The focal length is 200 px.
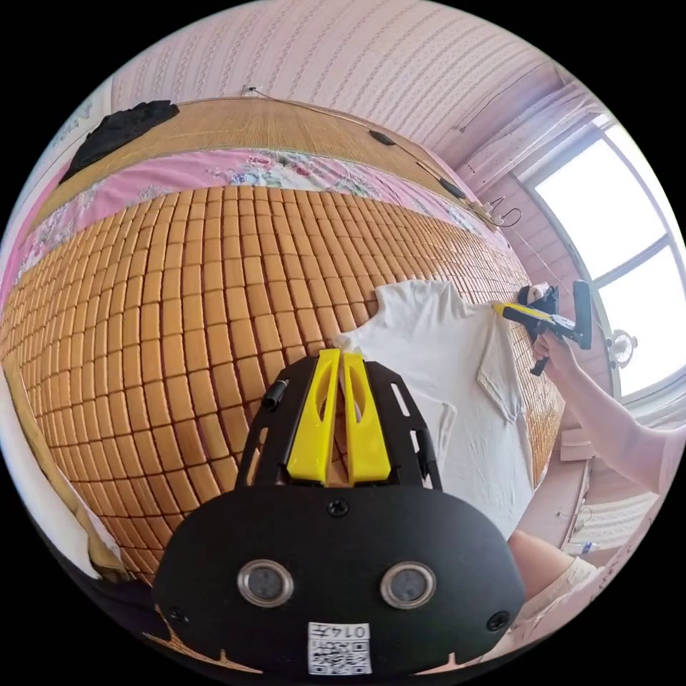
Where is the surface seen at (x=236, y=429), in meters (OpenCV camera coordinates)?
(-0.091, 0.065, 0.144)

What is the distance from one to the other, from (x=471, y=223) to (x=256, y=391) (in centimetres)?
86.8

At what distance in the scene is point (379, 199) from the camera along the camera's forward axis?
1.125ft

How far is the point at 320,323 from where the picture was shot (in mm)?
209

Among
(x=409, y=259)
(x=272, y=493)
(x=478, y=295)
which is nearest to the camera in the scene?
(x=272, y=493)

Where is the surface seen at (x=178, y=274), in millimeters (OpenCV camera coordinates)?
(-171, -76, 154)

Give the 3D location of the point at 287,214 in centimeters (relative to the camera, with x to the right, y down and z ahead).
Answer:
(-8.1, -18.9, 23.8)

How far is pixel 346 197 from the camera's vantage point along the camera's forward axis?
0.30 meters

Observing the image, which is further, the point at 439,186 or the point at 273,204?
the point at 439,186

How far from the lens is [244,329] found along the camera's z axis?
0.17 meters

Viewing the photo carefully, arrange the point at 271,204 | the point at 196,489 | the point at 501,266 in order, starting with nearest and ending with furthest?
the point at 196,489, the point at 271,204, the point at 501,266

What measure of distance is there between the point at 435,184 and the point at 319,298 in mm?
777

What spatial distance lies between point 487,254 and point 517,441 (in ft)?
1.88

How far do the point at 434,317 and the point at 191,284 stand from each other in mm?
318

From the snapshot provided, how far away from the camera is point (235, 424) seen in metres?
0.14

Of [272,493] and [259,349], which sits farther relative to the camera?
[259,349]

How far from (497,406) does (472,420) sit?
0.302 ft

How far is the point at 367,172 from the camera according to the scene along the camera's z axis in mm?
375

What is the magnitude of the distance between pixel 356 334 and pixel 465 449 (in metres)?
0.25

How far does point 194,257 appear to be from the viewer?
16.6 centimetres

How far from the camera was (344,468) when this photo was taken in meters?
0.17

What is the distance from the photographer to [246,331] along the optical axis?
0.563 feet

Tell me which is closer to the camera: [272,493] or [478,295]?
[272,493]
